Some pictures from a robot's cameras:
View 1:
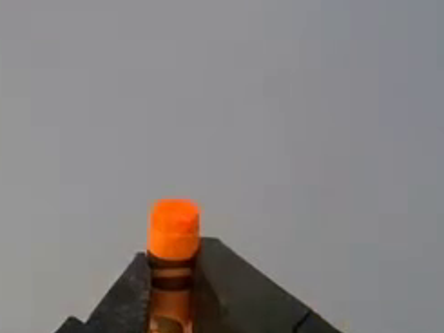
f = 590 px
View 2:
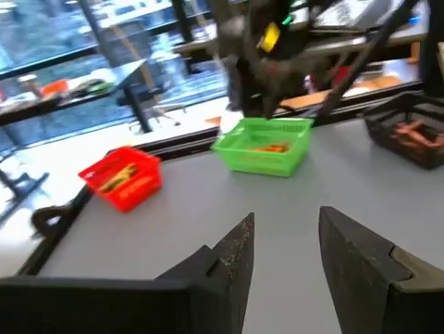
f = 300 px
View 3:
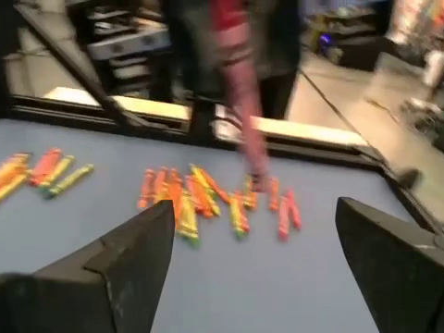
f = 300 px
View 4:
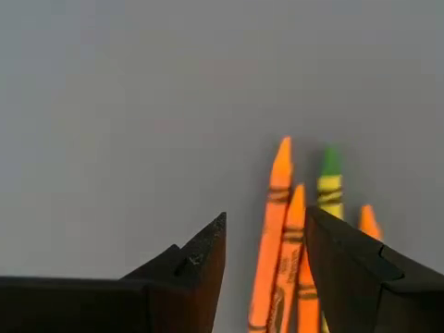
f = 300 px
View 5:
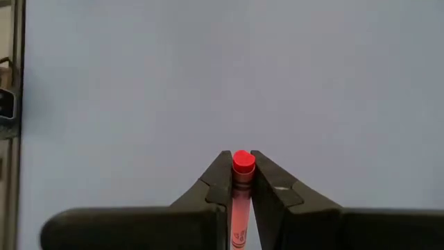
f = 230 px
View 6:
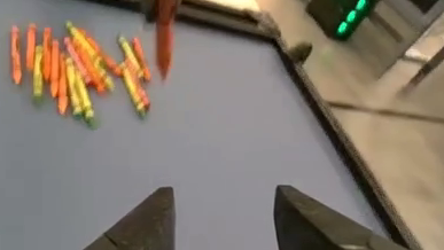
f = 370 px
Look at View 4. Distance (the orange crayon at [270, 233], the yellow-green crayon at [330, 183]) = 3.1 centimetres.
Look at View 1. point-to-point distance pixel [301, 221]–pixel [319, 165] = 2.6 centimetres.
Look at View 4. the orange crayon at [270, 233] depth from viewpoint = 12.2 centimetres.
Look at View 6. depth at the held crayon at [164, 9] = 16.6 centimetres.
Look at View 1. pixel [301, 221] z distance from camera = 26.4 centimetres.
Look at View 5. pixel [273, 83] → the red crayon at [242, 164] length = 24.6 centimetres.
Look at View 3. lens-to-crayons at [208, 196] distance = 43.8 centimetres.
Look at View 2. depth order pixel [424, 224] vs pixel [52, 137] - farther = Pixel [52, 137].
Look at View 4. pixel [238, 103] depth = 12.9 centimetres.
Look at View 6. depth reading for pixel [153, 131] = 40.9 centimetres.
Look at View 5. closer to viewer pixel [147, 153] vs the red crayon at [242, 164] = The red crayon at [242, 164].
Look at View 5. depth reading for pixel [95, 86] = 33.4 centimetres.
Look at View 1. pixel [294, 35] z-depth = 29.0 centimetres.
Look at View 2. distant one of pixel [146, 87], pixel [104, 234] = Pixel [146, 87].
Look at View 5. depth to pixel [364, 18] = 33.4 centimetres.
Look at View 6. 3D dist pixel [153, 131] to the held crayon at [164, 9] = 25.6 centimetres.
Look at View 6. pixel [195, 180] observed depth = 38.7 centimetres.
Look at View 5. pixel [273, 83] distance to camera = 31.5 centimetres.
